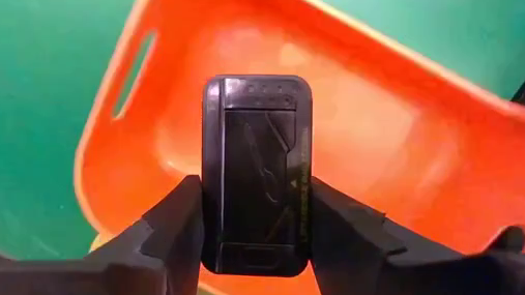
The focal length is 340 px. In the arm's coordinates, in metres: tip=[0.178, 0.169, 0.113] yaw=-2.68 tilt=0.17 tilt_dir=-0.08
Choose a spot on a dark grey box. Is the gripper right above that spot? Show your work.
Dark grey box: at (257, 172)
Where the gripper would land: (251, 189)
Error right in the picture ≈ 0.003 m
Error up in the picture ≈ 0.012 m
Picture right, in the arm's axes = (cos(yaw), sin(yaw)) = (cos(-2.68), sin(-2.68)) = (-0.895, -0.445)
Picture up, in the arm's axes = (-sin(yaw), cos(yaw)) = (0.445, -0.895)
Move = error right × picture right + error up × picture up = 0.003 × (-0.895, -0.445) + 0.012 × (0.445, -0.895) = (0.003, -0.012) m
New position = tip + move = (0.178, 0.169) + (0.003, -0.012) = (0.181, 0.157) m
Length of the move = √(0.003² + (-0.012)²) = 0.012 m
Lined up (within 0.02 m)? 0.012 < 0.02, so yes
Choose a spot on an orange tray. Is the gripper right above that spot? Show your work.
Orange tray: at (371, 109)
Where the gripper would land: (251, 189)
Error right in the picture ≈ 0.068 m
Error up in the picture ≈ 0.006 m
Picture right, in the arm's axes = (cos(yaw), sin(yaw)) = (cos(-2.68), sin(-2.68)) = (-0.895, -0.445)
Picture up, in the arm's axes = (-sin(yaw), cos(yaw)) = (0.445, -0.895)
Move = error right × picture right + error up × picture up = 0.068 × (-0.895, -0.445) + 0.006 × (0.445, -0.895) = (-0.058, -0.036) m
New position = tip + move = (0.178, 0.169) + (-0.058, -0.036) = (0.120, 0.133) m
Length of the move = √((-0.058)² + (-0.036)²) = 0.068 m
Lined up (within 0.02 m)? 0.068 ≥ 0.02, so no
